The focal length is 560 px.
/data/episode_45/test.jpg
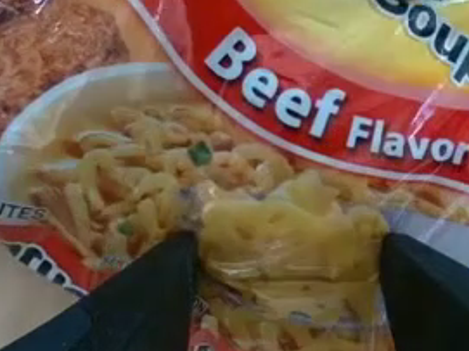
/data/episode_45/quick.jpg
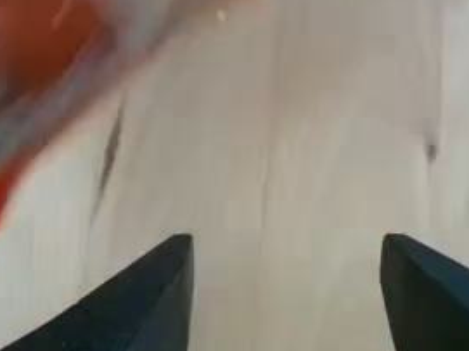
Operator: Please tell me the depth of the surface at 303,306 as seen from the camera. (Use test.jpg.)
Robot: approx. 10.7 cm
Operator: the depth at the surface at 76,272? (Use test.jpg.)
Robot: approx. 10.6 cm
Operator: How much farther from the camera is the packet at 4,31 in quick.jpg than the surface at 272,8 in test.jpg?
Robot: 5.2 cm
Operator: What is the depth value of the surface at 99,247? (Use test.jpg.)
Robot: approx. 10.4 cm
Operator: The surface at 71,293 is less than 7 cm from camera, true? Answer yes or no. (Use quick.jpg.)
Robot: no
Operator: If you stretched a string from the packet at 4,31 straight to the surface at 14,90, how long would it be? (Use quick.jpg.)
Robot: approx. 1.8 cm
